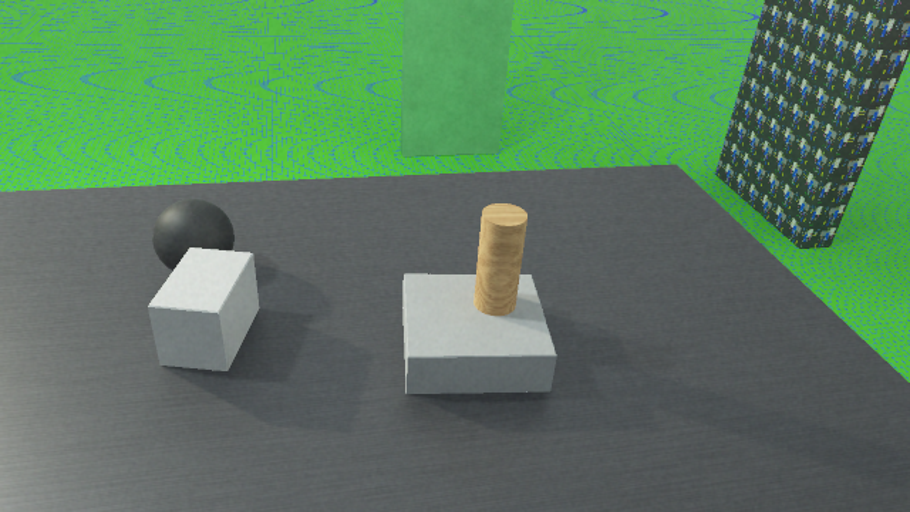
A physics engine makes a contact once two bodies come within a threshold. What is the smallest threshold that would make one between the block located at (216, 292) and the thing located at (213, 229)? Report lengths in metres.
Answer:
Approx. 0.01 m
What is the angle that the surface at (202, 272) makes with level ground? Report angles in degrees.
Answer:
Approx. 0°
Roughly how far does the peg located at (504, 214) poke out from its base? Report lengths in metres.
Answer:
Approx. 0.05 m
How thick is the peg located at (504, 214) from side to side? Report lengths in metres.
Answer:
Approx. 0.02 m
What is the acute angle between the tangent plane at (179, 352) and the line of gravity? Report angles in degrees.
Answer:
Approx. 0°
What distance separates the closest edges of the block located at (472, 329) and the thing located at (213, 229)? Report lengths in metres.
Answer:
Approx. 0.10 m
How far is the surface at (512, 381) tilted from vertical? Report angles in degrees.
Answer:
Approx. 0°
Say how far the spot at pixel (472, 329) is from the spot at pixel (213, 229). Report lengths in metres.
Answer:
Approx. 0.15 m
